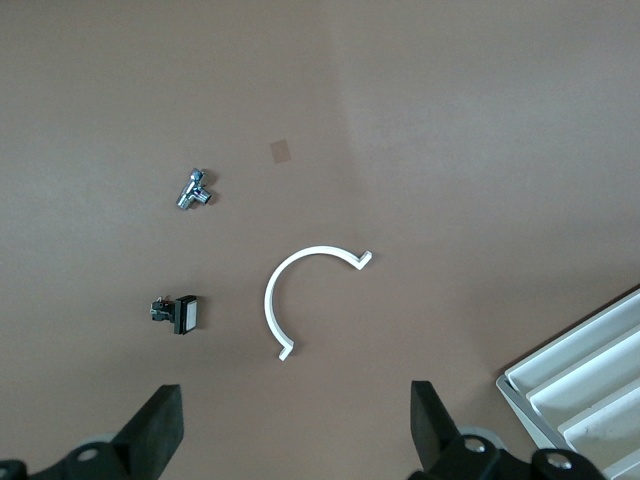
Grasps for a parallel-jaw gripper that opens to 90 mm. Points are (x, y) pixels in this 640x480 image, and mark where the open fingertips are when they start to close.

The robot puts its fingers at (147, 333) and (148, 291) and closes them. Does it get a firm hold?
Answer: No

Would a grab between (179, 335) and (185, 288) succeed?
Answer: Yes

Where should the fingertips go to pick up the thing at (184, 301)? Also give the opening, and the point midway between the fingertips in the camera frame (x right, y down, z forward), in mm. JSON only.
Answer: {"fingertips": [[174, 289], [175, 335]], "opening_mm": 69, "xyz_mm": [-215, 100, 562]}

